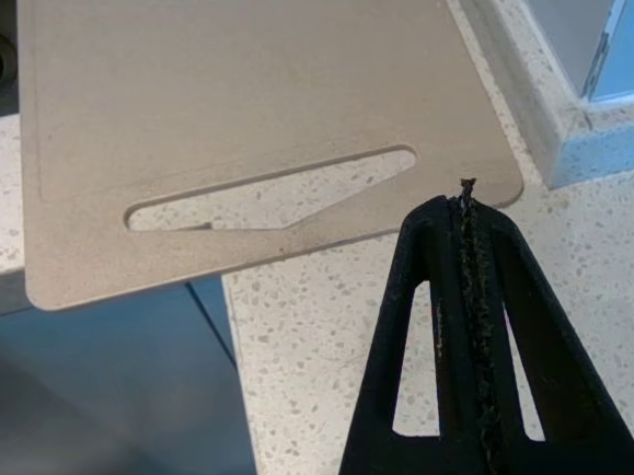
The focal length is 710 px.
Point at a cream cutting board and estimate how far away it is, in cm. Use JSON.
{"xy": [243, 55], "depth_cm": 39.5}
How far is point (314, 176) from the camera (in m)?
0.360
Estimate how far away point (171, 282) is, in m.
0.335
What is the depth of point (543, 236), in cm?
33.9
